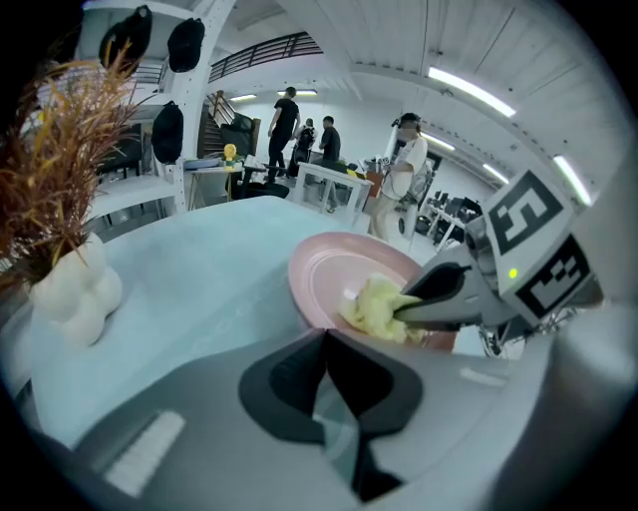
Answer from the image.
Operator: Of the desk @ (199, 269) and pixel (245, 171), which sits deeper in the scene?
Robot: pixel (245, 171)
